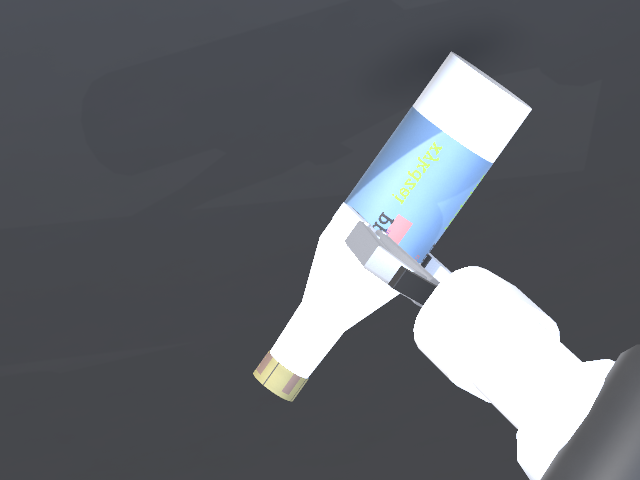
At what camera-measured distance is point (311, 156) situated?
1.486m

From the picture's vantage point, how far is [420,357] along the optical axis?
1937mm

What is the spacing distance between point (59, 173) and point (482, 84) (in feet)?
0.873

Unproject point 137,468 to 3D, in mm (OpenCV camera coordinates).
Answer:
(-160, 201, 2017)

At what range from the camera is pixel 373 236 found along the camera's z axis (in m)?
1.307

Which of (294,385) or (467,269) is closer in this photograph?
(467,269)

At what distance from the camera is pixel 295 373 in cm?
140.1

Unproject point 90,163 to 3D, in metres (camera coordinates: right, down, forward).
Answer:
(-0.141, -0.047, 1.407)

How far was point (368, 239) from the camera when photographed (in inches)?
51.45

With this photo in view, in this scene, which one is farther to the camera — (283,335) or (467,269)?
(283,335)

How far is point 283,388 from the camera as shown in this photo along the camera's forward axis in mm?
1401

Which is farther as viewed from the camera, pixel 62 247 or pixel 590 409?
pixel 62 247

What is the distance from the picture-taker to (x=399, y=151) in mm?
1372

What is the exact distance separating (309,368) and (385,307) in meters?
0.398

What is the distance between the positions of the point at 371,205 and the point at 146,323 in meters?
0.363

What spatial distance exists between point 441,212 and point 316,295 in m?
0.092

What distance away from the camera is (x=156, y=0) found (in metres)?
1.237
